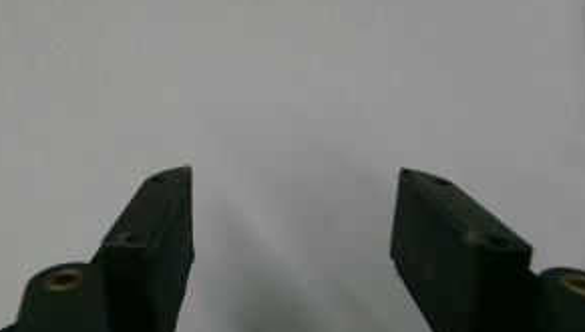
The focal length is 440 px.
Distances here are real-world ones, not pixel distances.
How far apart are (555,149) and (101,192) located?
5.98 inches

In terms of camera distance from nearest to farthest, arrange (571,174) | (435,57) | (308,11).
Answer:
(571,174) < (435,57) < (308,11)

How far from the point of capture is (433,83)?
0.167 metres

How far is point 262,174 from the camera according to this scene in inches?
5.87

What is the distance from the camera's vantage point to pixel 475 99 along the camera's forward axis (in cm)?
16.1

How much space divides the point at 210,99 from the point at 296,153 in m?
0.044

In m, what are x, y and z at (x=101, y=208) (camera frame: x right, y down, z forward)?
(-0.066, 0.015, 0.145)

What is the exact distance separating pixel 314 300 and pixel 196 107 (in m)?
0.087

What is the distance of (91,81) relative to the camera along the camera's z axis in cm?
18.1

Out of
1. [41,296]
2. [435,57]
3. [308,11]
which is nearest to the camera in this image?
[41,296]

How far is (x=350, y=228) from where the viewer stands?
136 millimetres

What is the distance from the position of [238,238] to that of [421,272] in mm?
63

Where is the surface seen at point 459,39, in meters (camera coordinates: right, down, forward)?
(0.065, -0.050, 0.178)

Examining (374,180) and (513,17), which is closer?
(374,180)

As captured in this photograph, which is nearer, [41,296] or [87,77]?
[41,296]

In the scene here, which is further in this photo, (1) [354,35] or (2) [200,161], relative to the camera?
(1) [354,35]

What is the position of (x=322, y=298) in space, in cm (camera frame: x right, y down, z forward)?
(0.8, 3.7, 12.4)

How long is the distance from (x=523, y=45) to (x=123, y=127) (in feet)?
0.514

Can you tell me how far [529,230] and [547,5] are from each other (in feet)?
0.344

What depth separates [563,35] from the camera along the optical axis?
0.577 feet

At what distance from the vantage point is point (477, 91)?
16.3cm

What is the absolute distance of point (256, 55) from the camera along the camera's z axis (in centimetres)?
18.2

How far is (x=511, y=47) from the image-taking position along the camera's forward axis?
0.174 metres
